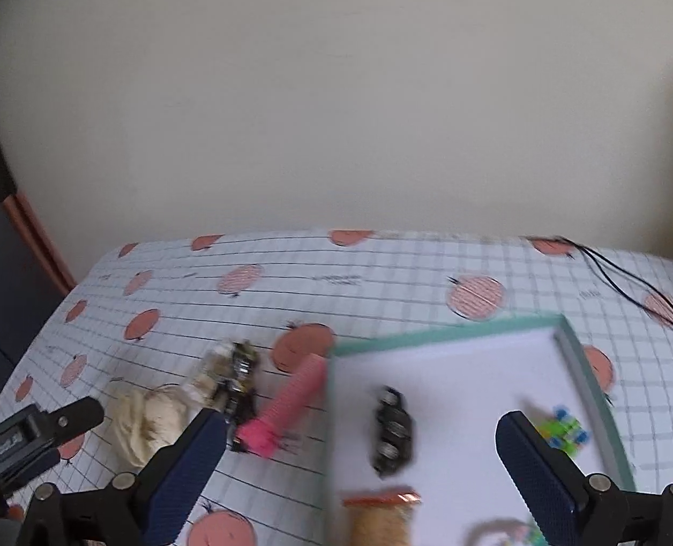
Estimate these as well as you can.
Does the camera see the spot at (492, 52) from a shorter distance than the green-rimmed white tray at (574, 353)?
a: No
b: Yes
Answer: a
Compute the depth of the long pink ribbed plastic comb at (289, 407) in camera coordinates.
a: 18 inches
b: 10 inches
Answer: b
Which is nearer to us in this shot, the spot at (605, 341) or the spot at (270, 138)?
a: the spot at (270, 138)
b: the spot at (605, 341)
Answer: b
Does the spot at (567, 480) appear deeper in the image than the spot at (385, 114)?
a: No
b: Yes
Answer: a
